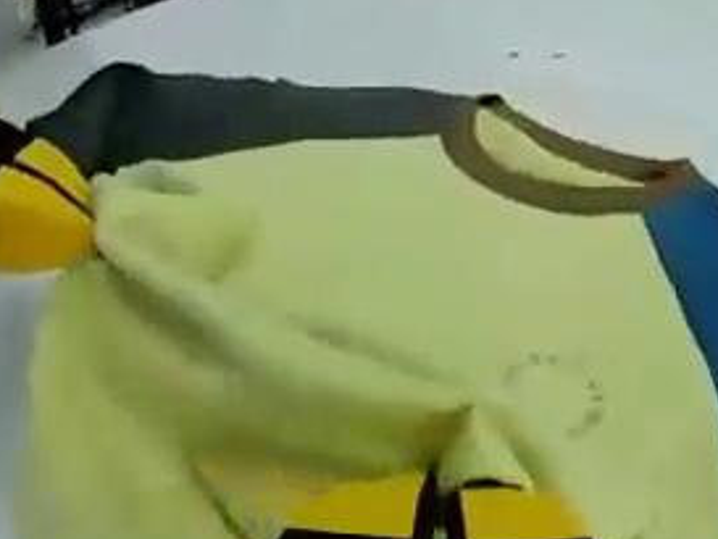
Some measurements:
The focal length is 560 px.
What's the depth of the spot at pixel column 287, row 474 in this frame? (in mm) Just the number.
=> 144
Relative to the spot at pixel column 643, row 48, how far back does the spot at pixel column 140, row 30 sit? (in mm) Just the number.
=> 171
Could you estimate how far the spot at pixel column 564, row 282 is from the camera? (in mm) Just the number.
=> 204
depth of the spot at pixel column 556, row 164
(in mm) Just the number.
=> 264
